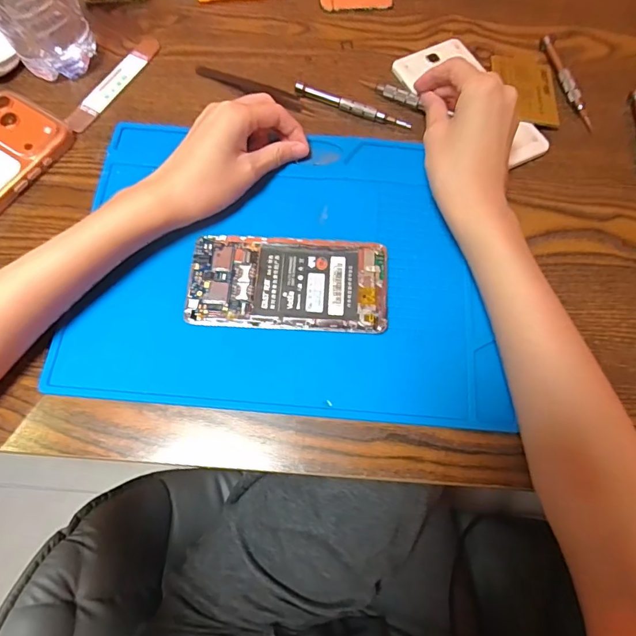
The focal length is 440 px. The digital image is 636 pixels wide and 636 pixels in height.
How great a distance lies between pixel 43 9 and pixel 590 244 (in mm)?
459

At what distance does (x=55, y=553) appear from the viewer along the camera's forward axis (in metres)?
0.455

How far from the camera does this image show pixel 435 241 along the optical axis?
0.333 metres

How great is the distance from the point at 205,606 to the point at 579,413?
38.5 cm

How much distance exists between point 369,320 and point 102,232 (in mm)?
188

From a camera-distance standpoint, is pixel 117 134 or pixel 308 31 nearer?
pixel 117 134

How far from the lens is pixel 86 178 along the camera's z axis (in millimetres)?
356

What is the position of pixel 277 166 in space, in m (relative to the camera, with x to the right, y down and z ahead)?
(-0.032, -0.119, 0.347)

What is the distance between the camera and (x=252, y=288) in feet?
1.037

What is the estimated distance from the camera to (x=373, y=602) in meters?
0.448

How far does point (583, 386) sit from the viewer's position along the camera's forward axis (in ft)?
0.829

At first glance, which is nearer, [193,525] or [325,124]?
[325,124]

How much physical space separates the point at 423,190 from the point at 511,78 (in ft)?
0.483

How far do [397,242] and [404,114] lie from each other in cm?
12.4

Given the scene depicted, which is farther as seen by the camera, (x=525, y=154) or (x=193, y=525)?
(x=193, y=525)

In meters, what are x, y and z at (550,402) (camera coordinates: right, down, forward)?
(0.137, 0.050, 0.259)

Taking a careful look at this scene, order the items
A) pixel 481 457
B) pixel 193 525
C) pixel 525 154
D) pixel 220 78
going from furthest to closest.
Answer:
pixel 193 525 > pixel 220 78 > pixel 525 154 > pixel 481 457

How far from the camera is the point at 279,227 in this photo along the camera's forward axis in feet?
1.107

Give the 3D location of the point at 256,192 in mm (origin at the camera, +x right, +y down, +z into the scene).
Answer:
(-49, -98, 345)

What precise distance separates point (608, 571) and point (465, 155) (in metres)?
0.257

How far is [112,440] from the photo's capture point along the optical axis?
288mm

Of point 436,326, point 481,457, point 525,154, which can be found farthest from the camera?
point 525,154

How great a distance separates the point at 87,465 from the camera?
1074mm
